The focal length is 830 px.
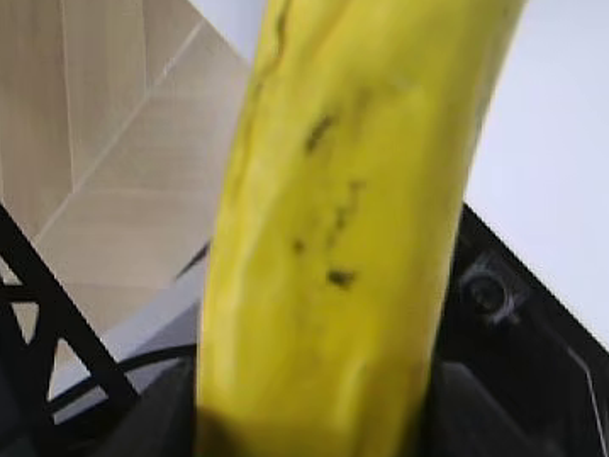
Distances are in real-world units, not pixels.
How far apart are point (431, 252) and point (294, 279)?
0.017m

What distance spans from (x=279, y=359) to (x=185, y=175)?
1204mm

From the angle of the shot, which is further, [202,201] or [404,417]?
[202,201]

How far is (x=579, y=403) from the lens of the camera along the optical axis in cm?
95.3

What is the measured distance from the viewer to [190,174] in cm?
128.1

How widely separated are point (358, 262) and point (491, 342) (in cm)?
86.9

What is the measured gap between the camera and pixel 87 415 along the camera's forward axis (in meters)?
0.593

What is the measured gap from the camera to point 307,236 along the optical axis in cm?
9.7

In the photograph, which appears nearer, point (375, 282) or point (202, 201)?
point (375, 282)

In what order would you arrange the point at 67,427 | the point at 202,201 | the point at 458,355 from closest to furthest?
the point at 67,427 → the point at 458,355 → the point at 202,201

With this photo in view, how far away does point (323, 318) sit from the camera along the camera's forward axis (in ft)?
0.321

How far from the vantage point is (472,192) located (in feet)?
0.991

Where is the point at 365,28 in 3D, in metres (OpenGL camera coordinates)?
(0.007, 0.022, -0.093)

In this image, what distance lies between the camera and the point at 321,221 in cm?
9.6

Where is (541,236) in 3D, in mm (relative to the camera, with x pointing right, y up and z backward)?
(84, -3, -293)

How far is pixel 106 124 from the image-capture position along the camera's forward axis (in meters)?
1.345

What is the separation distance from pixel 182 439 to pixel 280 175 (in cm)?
3.3

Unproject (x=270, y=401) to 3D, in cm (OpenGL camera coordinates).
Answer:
(-0.4, -2.1, -10.0)

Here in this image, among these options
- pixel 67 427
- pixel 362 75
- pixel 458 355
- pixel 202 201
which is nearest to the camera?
pixel 362 75

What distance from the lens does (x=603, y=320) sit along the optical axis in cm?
28.7

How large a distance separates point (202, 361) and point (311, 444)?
0.058ft

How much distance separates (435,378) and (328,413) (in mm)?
17
